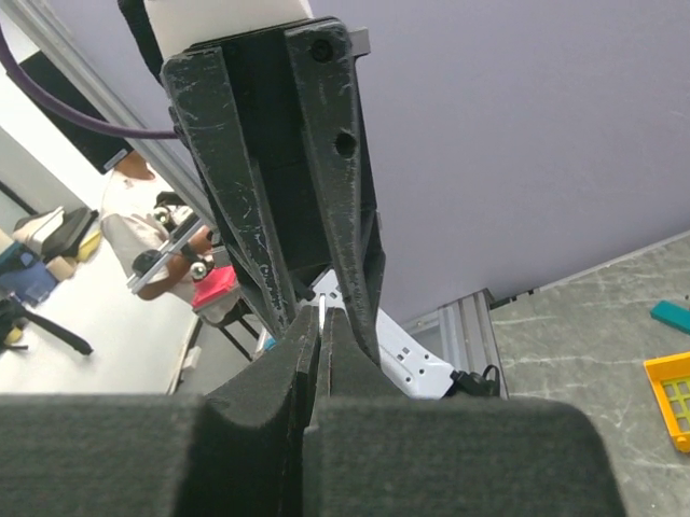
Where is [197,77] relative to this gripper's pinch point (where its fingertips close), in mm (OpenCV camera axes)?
(-43, -79, 7)

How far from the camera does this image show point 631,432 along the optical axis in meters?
0.544

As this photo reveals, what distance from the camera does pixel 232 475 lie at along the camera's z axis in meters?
0.044

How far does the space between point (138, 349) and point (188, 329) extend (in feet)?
1.414

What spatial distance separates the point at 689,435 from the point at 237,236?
0.545 metres

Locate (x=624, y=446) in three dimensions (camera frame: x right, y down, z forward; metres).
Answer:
(0.323, 0.217, 0.538)

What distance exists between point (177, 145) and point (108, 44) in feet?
0.517

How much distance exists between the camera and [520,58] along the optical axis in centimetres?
60.8

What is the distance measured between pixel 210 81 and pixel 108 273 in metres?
3.017

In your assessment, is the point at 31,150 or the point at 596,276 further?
the point at 31,150

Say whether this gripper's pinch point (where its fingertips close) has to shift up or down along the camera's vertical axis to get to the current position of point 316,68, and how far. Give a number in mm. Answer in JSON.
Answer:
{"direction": "up", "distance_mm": 83}

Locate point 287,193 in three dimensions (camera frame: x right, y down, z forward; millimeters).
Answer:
(-21, -24, 170)

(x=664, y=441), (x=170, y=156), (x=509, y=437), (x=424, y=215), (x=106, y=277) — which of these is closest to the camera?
(x=509, y=437)

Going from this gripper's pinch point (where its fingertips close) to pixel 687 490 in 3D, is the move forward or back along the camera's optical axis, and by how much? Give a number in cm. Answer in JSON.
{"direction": "forward", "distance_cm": 32.7}

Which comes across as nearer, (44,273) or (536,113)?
(536,113)

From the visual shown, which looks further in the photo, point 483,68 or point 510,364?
point 510,364

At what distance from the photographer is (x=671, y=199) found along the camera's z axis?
0.703m

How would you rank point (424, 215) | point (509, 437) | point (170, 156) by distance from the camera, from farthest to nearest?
1. point (424, 215)
2. point (170, 156)
3. point (509, 437)

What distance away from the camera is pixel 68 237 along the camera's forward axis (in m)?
2.696

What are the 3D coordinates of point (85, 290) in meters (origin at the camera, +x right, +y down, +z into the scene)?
(-1.483, 0.181, 2.650)

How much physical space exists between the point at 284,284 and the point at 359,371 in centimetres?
8.4

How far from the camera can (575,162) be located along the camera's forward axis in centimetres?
68.4

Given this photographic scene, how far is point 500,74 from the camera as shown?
622mm

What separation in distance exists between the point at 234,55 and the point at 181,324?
3.186 m

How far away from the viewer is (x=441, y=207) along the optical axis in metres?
0.748

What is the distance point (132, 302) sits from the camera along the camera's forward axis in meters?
2.862

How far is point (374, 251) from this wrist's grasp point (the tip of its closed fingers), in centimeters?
6.7
